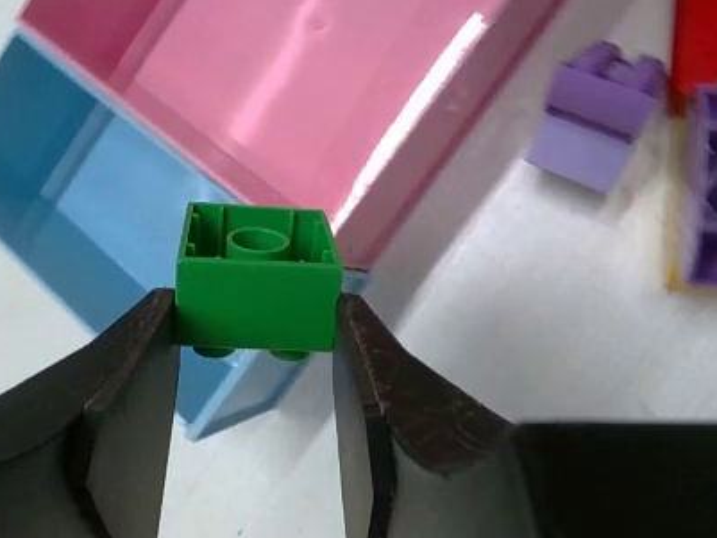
what is distance of the green lego seen at 256,269 to the camera
(A) 135mm
(B) 455mm
(C) 73mm
(D) 247mm
Answer: A
Let's figure out how wide the green lego seen at 256,269 is.
(A) 58mm
(B) 31mm
Answer: B
What distance separates the purple lego seen at 603,99 from the camera?
(A) 105mm
(B) 220mm
(C) 50mm
(D) 24mm
Answer: B
